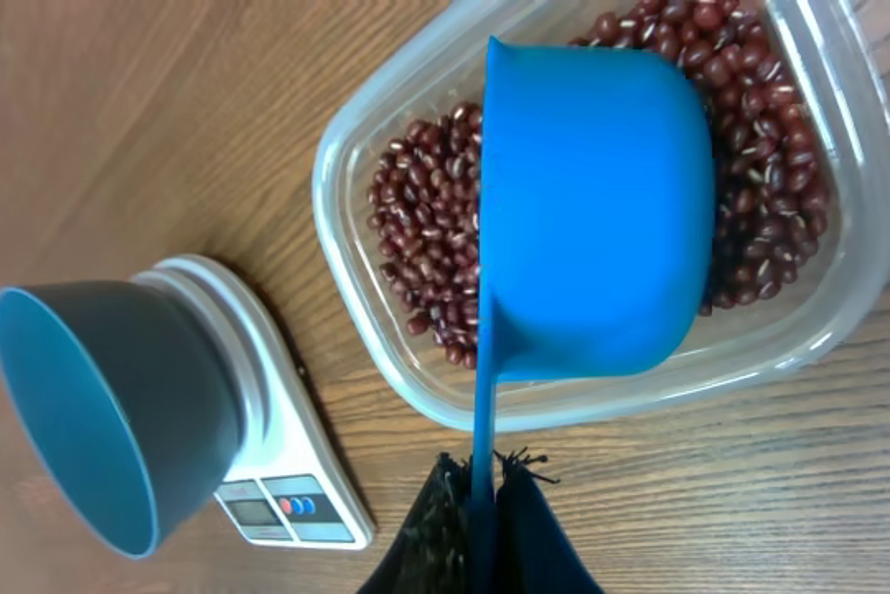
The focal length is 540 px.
For the jaws to point directly at the scoop at (592, 197), the camera frame direction is up.
Compared with the fingertips, the beans at (419, 215) sits off to the side by 2.6 cm left.
The TCP must translate sideways to align with the scoop at (592, 197), by 1.8 cm right.
